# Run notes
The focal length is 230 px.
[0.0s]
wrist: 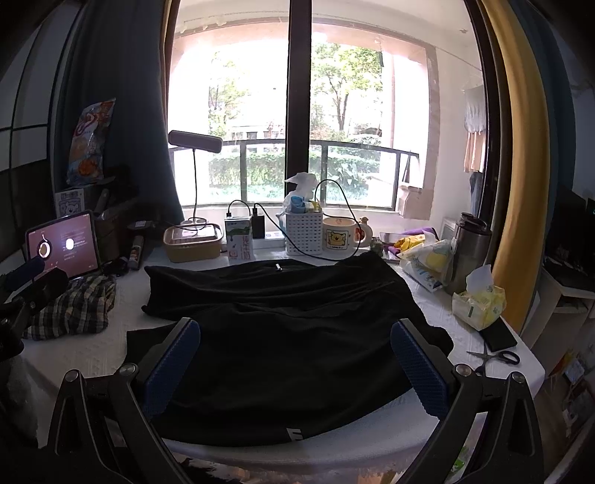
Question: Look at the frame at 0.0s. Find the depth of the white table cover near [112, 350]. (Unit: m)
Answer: The white table cover near [112, 350] sits about 0.26 m away.

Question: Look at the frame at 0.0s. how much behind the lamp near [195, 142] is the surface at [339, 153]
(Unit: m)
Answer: Looks like 1.50 m.

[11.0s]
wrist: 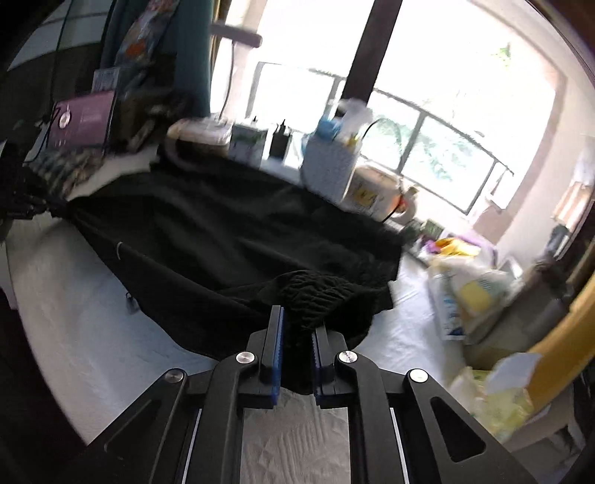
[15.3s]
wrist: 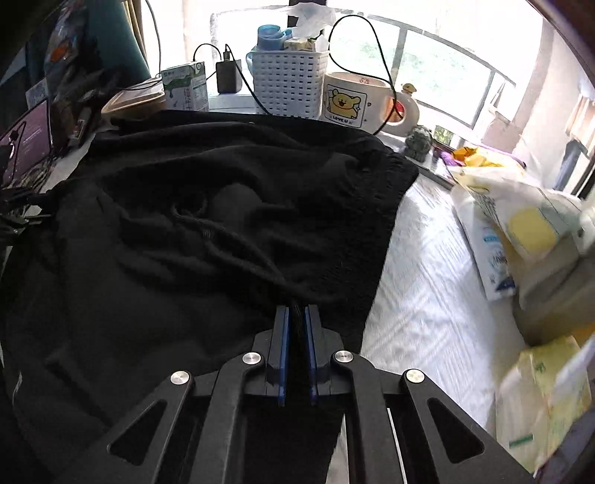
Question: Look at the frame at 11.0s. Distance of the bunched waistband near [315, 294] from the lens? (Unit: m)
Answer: About 0.12 m from the camera.

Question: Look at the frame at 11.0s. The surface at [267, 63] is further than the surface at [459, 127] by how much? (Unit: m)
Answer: 0.25 m farther.

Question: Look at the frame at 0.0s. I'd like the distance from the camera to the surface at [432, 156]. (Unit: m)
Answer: It's 1.82 m away.

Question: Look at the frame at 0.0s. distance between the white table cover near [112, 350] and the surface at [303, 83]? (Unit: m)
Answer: I'd say 0.79 m.

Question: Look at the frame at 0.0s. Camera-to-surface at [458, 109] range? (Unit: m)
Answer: It's roughly 1.37 m from the lens.

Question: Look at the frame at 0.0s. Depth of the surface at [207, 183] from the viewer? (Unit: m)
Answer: Somewhere near 2.04 m.

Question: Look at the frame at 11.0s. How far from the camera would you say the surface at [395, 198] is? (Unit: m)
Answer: Approximately 0.39 m.

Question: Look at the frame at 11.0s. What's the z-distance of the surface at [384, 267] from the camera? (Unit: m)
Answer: It's 0.24 m away.

